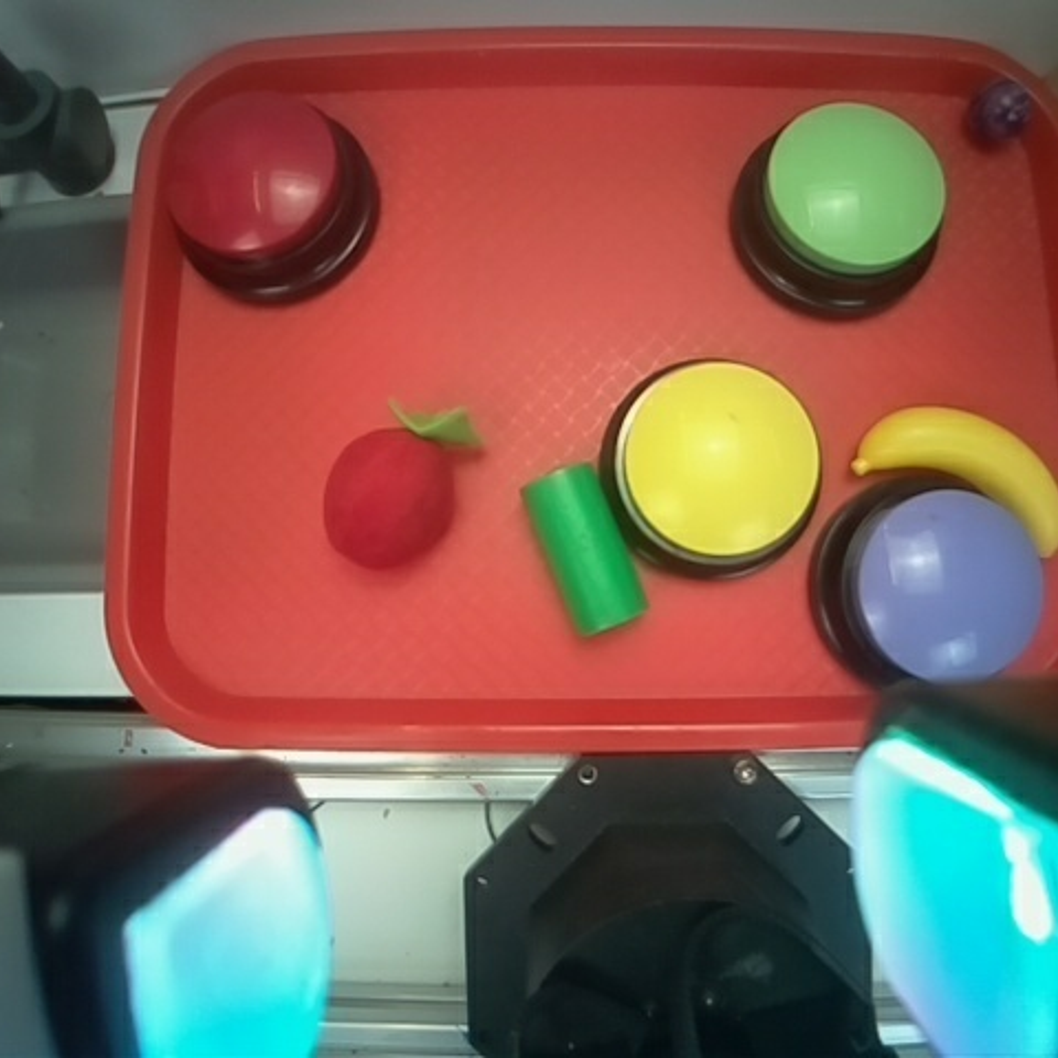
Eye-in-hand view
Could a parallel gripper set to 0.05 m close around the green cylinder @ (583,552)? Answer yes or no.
Yes
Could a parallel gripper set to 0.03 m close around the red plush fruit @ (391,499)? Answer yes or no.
No
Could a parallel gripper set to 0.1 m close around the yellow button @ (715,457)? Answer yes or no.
Yes
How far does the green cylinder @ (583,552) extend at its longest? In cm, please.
About 6.1 cm, I think.
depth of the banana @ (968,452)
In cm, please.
Looks like 27.4 cm.
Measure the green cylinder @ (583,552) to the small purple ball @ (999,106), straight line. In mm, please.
Roughly 256 mm in a straight line.
